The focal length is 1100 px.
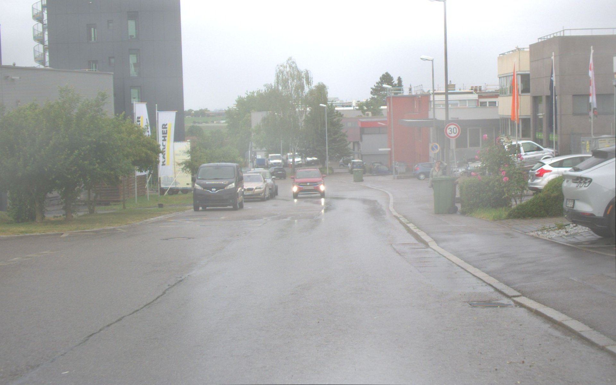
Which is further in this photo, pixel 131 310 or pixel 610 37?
pixel 610 37

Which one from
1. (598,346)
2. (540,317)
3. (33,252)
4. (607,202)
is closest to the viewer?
(598,346)

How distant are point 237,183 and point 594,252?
26.3 m

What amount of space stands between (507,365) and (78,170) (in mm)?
23647

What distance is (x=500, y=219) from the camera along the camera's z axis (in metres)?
26.1

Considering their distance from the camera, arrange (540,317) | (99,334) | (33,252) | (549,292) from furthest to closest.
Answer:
(33,252) > (549,292) > (540,317) > (99,334)

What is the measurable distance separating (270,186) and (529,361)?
4749 centimetres

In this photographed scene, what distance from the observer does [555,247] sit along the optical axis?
17511 millimetres

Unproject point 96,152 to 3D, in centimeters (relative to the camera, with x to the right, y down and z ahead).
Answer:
(-586, -101, 3069)

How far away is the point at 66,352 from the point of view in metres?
9.16

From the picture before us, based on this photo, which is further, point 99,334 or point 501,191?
point 501,191

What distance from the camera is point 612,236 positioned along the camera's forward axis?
720 inches

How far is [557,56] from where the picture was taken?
70.0 m

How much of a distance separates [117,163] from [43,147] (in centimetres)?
213

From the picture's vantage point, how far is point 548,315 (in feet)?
35.7

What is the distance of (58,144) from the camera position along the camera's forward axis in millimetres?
30460

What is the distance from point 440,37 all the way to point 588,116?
27.9m

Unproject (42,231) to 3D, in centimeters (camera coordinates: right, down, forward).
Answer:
(-666, 108, 2776)

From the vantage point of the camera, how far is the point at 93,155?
101 ft

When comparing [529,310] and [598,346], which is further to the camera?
[529,310]

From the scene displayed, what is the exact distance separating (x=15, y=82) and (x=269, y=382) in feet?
169

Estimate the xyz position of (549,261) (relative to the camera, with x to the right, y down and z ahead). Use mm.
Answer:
(3435, 1028, 15511)

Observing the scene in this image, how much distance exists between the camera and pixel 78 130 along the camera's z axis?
3092 centimetres
